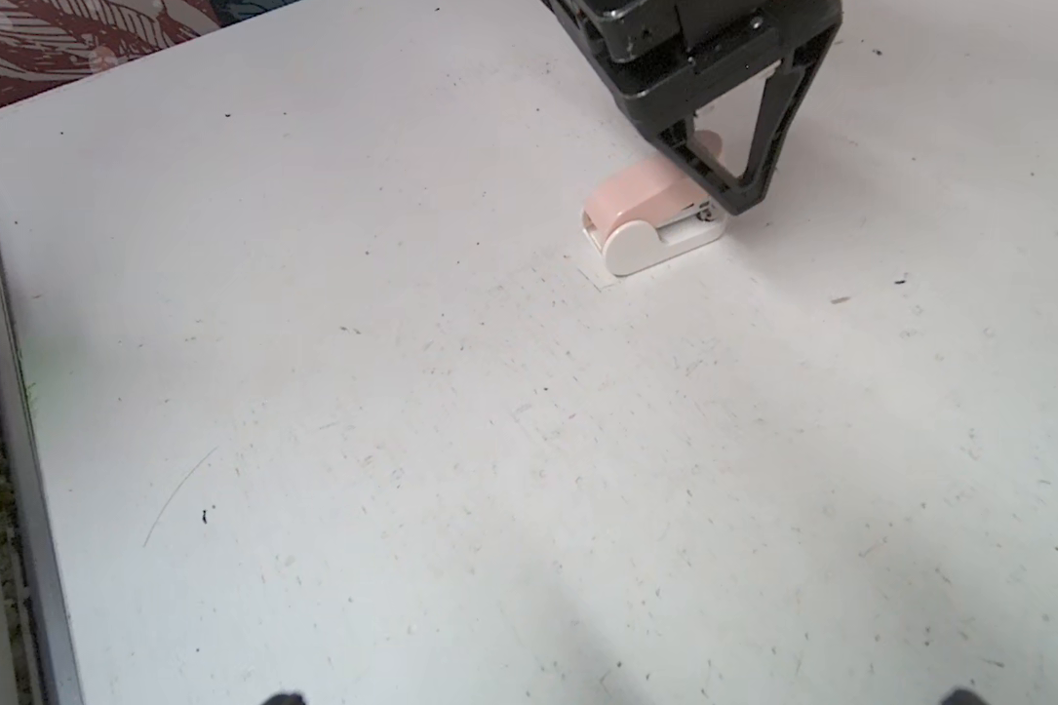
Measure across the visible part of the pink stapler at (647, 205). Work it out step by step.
Real size ≈ 4.1 cm
Opposite edges: (628, 167), (672, 257)
Apparent size = sqrt((672 - 628)^2 + (257 - 167)^2) = 100 px
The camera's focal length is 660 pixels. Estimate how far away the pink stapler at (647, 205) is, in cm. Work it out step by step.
Distance = focal length * real size / apparent size = 660 * 4.1 / 100 = 27.1 cm
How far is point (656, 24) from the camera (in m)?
0.18
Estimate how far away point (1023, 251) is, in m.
0.28
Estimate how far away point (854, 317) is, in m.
0.27
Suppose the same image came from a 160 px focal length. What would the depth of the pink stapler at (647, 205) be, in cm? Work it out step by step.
Distance = focal length * real size / apparent size = 160 * 4.1 / 100 = 6.6 cm
